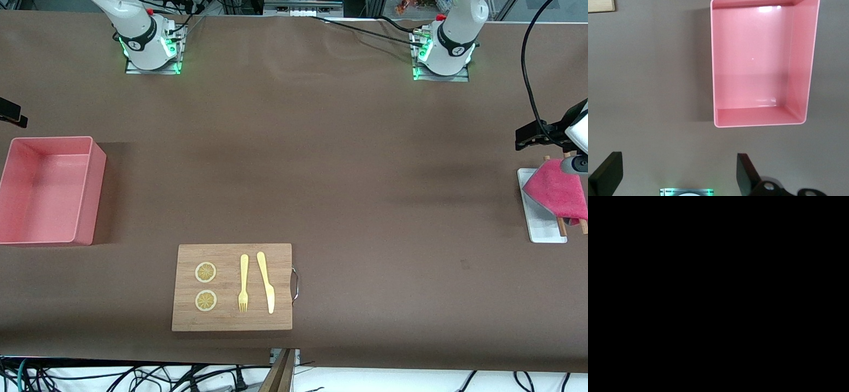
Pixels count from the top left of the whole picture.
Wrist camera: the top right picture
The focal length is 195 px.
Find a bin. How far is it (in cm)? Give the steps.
Position in the image: (801, 55)
Edges: (712, 61), (813, 57)
Size in the image = √((813 - 712)² + (61 - 57)²) = 101 px
Physical size ≈ 25.4 cm
Distance = focal length × physical size / size in the image = 195 × 25.4 / 101 = 49.0 cm
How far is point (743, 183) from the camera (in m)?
0.129
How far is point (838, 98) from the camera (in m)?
0.588
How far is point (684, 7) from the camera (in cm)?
52.9
